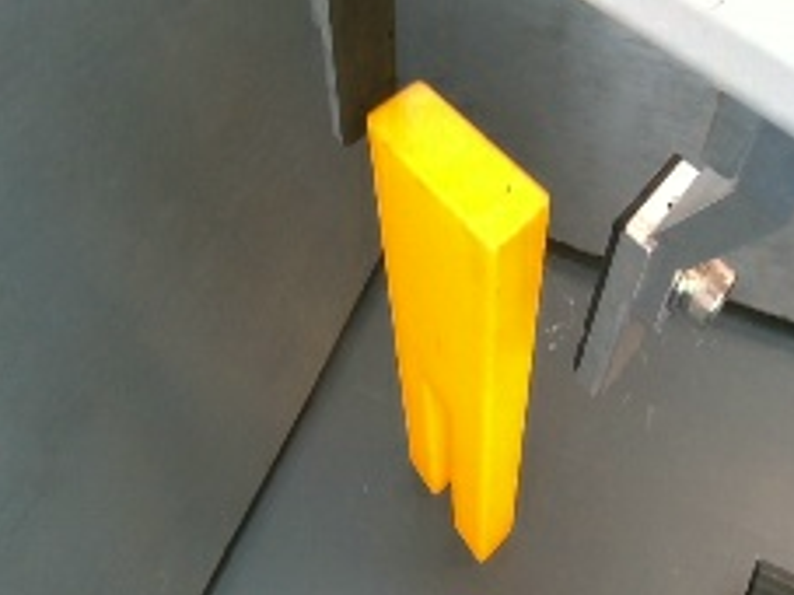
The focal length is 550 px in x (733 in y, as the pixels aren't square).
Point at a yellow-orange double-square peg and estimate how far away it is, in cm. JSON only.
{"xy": [463, 229], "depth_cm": 13.1}
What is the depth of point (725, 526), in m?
0.246
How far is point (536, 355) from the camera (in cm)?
29.4
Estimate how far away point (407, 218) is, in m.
0.156
